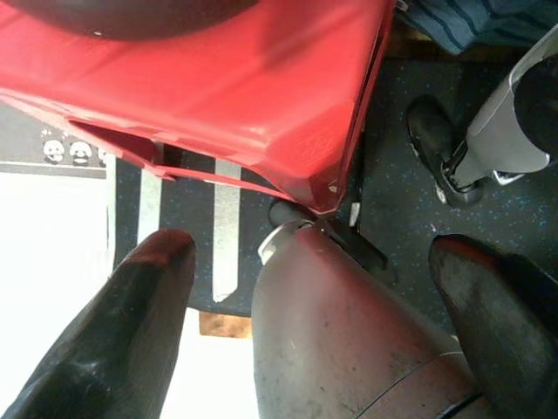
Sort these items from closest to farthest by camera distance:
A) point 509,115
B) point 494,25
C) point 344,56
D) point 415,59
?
1. point 344,56
2. point 509,115
3. point 494,25
4. point 415,59

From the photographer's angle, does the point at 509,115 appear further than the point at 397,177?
No

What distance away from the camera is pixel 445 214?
2.047ft

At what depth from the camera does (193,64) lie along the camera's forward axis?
189 mm

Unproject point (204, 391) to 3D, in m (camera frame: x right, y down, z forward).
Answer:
(-0.163, 0.396, 0.750)

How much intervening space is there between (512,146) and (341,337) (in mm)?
307

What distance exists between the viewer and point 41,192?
29.20 inches

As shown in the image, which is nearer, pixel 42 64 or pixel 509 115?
pixel 42 64

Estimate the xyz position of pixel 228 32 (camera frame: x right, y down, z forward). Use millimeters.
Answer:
(-28, -93, 187)

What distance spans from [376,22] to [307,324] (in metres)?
0.16

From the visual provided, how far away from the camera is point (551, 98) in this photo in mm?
249

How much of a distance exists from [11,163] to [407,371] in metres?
0.88

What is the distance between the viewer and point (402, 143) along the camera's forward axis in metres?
0.62

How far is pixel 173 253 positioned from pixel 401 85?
618 mm

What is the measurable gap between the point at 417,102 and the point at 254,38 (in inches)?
19.50

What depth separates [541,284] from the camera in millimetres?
67

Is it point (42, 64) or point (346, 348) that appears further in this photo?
point (42, 64)

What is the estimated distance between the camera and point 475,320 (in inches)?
3.11

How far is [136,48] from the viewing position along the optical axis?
0.624ft

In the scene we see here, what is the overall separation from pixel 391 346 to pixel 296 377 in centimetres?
3.5

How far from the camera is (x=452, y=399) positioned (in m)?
0.09

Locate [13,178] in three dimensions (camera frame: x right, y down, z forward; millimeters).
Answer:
(-563, -60, 737)

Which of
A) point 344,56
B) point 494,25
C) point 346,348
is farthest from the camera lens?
point 494,25
